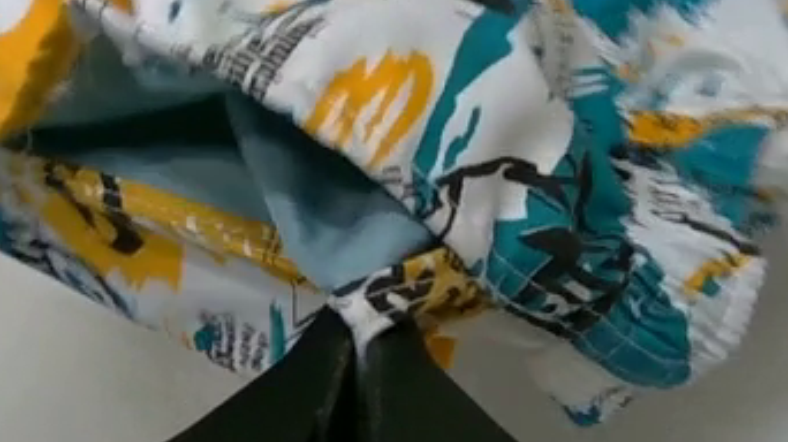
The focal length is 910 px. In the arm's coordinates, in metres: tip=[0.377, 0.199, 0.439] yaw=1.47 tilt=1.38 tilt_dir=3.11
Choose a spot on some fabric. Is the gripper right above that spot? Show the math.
Fabric: at (277, 17)
Going straight down, the gripper lands at: (370, 298)
Gap right in the image ≈ -0.005 m
Gap up in the image ≈ 0.037 m
Image right, in the arm's axes = (cos(yaw), sin(yaw)) = (cos(1.47), sin(1.47)) = (0.101, 0.995)
Image up, in the arm's axes = (-sin(yaw), cos(yaw)) = (-0.995, 0.101)
Move = gap right × image right + gap up × image up = -0.005 × (0.101, 0.995) + 0.037 × (-0.995, 0.101) = (-0.037, -0.001) m
Goal = tip + move = (0.377, 0.199) + (-0.037, -0.001) = (0.340, 0.198) m
Distance to move = √((-0.037)² + (-0.001)²) = 0.037 m
Lined up (within 0.02 m)? 0.037 ≥ 0.02, so no
